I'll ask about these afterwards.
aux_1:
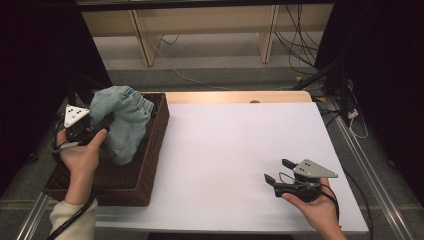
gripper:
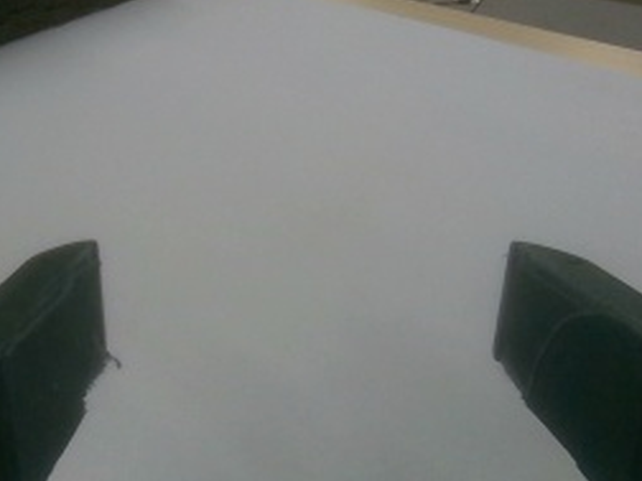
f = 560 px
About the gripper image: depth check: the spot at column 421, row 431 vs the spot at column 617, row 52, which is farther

The spot at column 617, row 52.

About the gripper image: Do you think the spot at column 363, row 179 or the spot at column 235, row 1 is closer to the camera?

The spot at column 363, row 179.

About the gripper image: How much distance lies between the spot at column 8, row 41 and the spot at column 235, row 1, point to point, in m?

Approx. 0.187 m.

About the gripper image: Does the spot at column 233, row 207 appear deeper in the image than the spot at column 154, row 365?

Yes.

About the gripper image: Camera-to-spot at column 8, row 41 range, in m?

Approx. 0.385 m.

